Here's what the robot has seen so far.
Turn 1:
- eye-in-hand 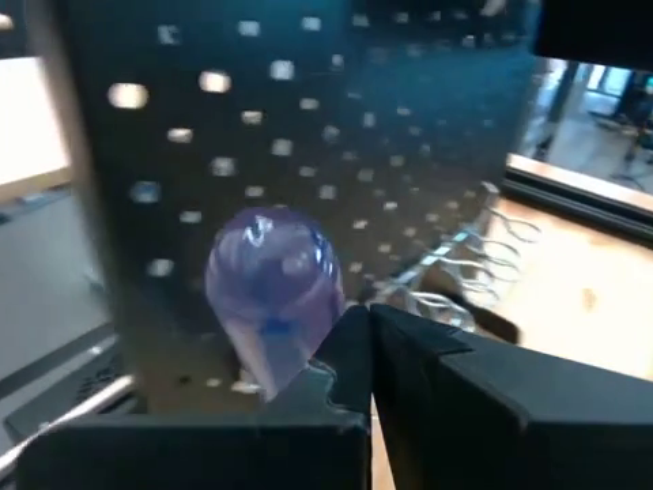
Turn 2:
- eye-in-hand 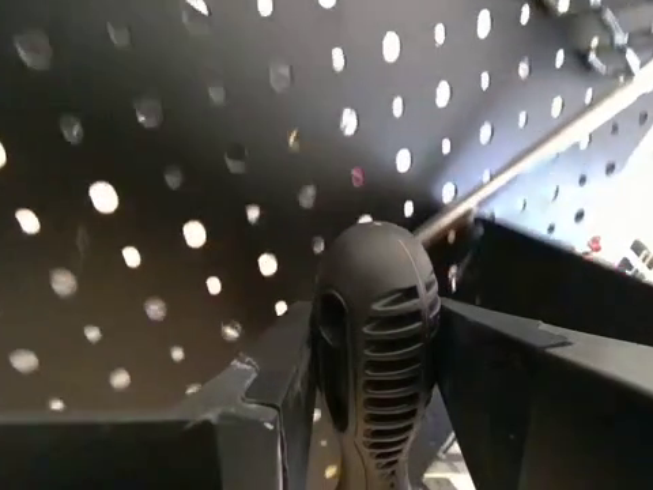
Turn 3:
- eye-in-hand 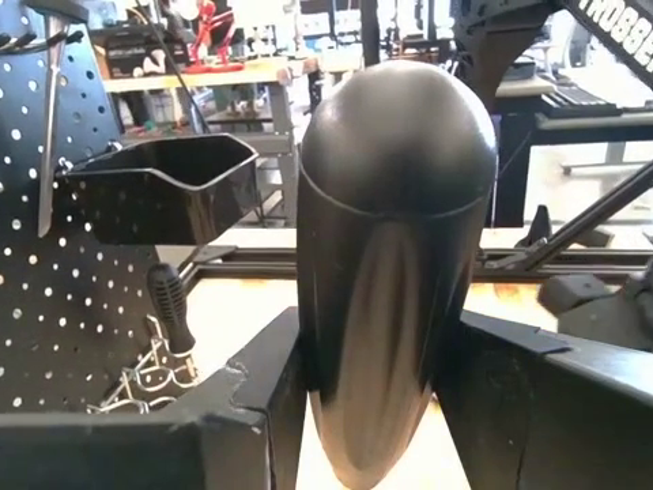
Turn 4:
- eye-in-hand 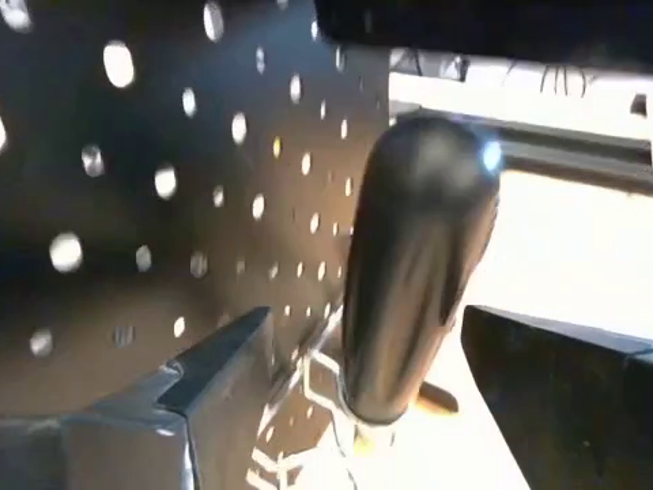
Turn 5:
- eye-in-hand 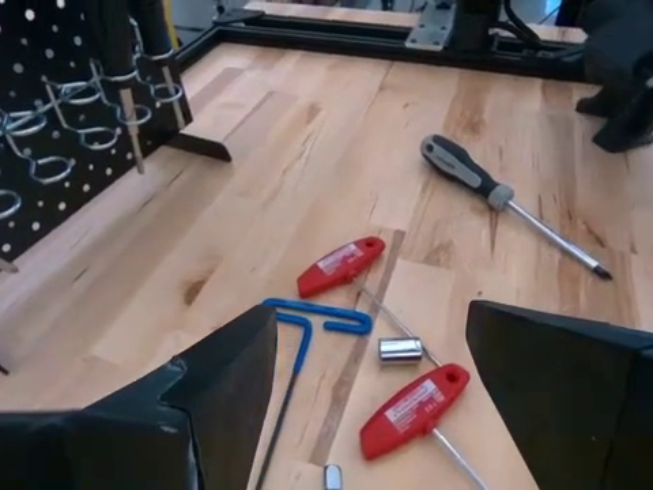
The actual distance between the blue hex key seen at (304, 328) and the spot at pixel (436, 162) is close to 20.6 cm.
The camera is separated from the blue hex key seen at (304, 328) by 30.1 cm.
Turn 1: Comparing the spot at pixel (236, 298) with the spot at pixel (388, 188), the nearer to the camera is the spot at pixel (236, 298).
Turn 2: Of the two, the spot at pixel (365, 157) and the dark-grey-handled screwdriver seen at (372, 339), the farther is the spot at pixel (365, 157).
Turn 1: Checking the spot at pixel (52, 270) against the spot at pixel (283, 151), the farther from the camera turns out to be the spot at pixel (52, 270).
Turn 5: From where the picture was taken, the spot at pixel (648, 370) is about 5.6 cm away.
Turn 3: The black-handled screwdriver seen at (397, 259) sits 6.6 cm from the camera.
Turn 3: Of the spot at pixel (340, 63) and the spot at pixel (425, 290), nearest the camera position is the spot at pixel (425, 290).
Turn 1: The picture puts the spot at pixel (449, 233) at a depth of 29.5 cm.
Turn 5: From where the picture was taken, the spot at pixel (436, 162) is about 40.6 cm away.
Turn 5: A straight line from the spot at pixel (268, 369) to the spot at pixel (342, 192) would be 31.9 cm long.
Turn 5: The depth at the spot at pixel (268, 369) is 9.6 cm.
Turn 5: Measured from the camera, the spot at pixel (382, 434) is 23.7 cm away.
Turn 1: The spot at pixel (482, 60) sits 22.7 cm from the camera.
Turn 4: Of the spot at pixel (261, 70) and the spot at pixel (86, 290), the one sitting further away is the spot at pixel (261, 70).
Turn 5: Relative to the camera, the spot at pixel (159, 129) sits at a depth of 41.9 cm.
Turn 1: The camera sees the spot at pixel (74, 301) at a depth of 151.3 cm.
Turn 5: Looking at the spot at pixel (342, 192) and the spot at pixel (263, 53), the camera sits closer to the spot at pixel (342, 192).
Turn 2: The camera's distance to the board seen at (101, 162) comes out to 10.9 cm.
